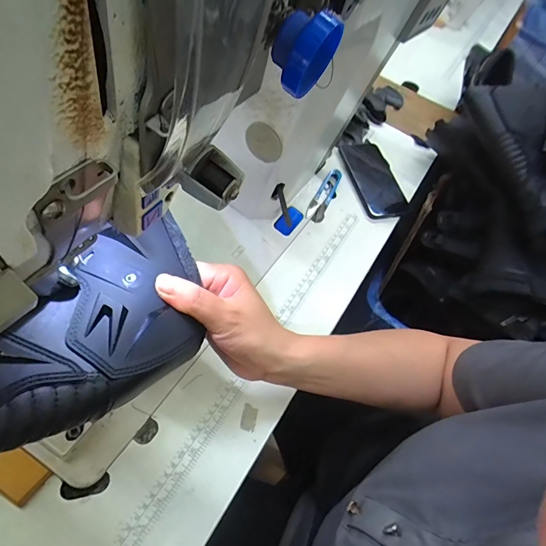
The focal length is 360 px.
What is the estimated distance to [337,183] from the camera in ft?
1.97

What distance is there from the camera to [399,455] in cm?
29.0

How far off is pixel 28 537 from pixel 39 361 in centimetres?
23.2

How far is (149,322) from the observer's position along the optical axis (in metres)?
0.24

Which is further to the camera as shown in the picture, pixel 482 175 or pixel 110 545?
pixel 482 175

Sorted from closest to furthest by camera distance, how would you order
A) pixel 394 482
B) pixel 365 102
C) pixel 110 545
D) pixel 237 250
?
pixel 394 482 < pixel 110 545 < pixel 237 250 < pixel 365 102

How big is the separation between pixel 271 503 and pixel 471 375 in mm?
363

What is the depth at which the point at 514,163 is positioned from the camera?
50.0 centimetres

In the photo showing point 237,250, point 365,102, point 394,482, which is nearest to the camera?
point 394,482

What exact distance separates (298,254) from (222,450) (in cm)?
26.8

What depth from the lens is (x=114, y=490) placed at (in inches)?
13.26

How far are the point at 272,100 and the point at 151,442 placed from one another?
366 mm

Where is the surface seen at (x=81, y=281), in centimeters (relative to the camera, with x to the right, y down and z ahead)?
(-12.4, 0.6, 23.2)

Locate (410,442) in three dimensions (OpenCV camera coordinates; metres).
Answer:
(0.113, 0.140, 0.295)

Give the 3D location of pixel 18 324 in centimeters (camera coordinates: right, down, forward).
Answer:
(-14.0, 2.8, 19.7)

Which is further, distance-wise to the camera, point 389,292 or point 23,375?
point 389,292

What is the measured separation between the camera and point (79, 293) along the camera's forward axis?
0.23 meters

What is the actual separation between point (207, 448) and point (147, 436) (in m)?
0.06

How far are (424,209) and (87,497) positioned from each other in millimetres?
606

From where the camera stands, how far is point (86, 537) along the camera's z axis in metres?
0.32

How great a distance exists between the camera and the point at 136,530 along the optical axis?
1.062 feet

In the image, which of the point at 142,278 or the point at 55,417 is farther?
the point at 142,278

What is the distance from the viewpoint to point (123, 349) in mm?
219
